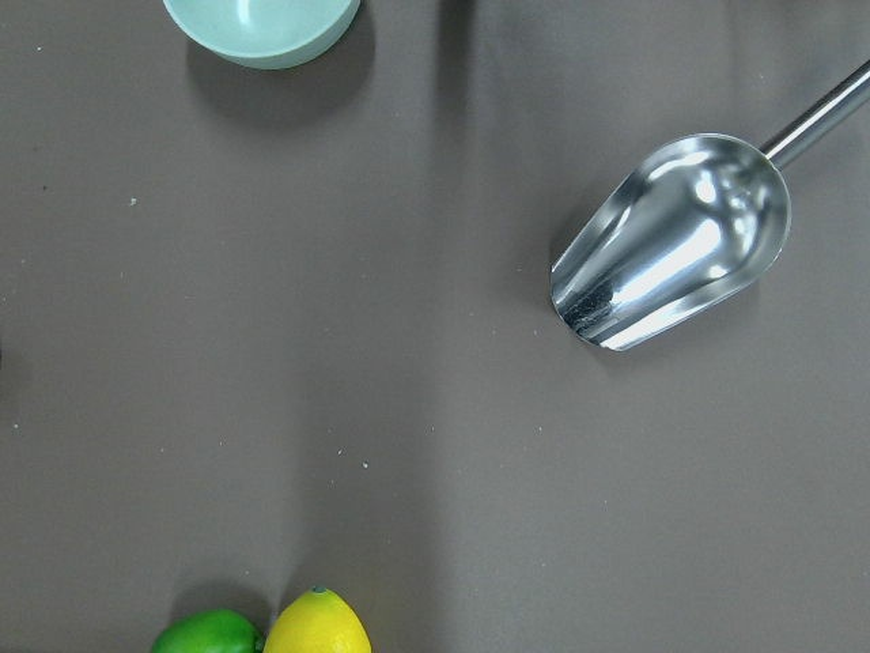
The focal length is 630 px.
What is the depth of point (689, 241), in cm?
38.5
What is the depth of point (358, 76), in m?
0.43
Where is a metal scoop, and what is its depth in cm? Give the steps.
Pixel: (693, 225)
Endpoints: (687, 137), (759, 274)
Apparent size = √((759 - 687)² + (274 - 137)²) = 155 px
True size ≈ 9.3 cm
Depth = focal length · true size / apparent size = 630 · 9.3 / 155 = 37.8 cm
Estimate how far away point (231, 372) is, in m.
0.43
